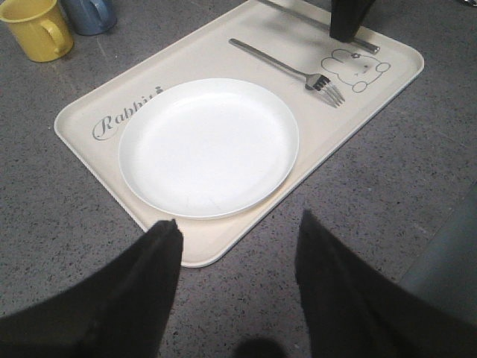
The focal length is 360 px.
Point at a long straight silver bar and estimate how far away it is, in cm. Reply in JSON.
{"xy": [365, 45], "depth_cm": 46.2}
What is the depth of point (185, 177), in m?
0.365
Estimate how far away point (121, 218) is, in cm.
34.8
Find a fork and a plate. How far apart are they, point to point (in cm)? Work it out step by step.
Fork: pixel (317, 81), depth ≈ 42.9 cm
Plate: pixel (209, 147), depth ≈ 38.7 cm
Offset in the image plane ≈ 14.5 cm
Depth offset = 42.9 - 38.7 = 4.2 cm
Distance = √(offset in the image plane² + depth offset²) = √(14.5² + 4.2²) = 15.1 cm
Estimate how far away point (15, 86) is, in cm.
48.3
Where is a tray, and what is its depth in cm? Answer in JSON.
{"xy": [90, 124], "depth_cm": 42.5}
